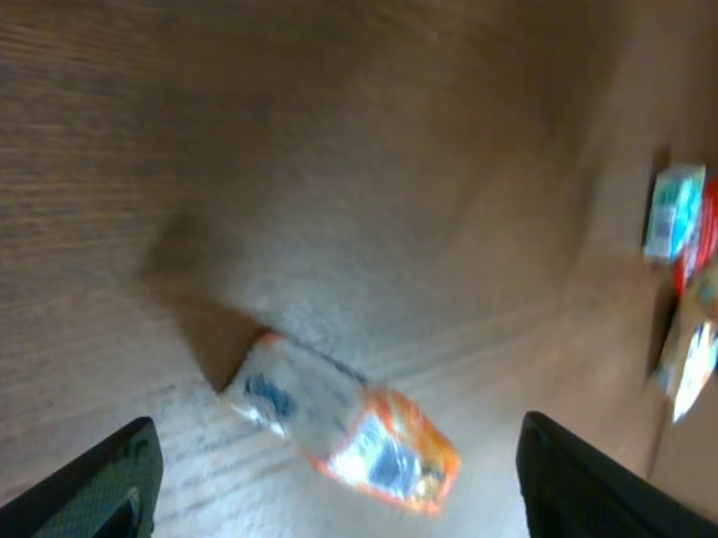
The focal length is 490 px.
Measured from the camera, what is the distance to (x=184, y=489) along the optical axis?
0.523ft

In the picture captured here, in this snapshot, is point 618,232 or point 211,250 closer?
point 211,250

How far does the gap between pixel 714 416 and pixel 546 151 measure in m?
0.62

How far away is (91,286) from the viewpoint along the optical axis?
0.13 m

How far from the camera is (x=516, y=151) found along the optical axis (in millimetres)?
264

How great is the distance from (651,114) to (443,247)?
286 mm

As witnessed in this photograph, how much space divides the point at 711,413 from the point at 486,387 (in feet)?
1.93

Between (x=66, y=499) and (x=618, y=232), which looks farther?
(x=618, y=232)

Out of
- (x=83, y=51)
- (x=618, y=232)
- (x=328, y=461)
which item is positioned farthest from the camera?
(x=618, y=232)

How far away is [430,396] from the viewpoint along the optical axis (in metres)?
0.25

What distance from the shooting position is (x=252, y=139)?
5.92 inches

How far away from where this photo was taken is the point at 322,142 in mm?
170

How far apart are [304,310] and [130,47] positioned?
0.330ft

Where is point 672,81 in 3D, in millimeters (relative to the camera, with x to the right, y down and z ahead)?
(270, -162, 425)

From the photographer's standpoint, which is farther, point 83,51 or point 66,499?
point 83,51

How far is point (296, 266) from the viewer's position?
174mm

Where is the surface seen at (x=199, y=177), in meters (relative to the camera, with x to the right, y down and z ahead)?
(-0.047, -0.027, 0.141)

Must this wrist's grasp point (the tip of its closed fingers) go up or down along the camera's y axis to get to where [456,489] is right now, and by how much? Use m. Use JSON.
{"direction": "down", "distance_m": 0.102}

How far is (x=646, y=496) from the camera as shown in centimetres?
6.3

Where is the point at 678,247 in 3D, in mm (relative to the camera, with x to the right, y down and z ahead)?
(291, -20, 449)

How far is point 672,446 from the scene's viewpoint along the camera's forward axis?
729mm

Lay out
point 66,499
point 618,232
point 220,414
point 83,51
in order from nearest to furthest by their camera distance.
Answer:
point 66,499 → point 83,51 → point 220,414 → point 618,232

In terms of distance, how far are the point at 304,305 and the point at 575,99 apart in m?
0.23

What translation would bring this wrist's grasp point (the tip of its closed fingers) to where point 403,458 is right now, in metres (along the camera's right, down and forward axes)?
(0.018, 0.025, 0.057)

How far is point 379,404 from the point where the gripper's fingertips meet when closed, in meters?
0.05

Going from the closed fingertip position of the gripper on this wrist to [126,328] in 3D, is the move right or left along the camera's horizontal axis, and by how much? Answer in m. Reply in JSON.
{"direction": "left", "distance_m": 0.062}
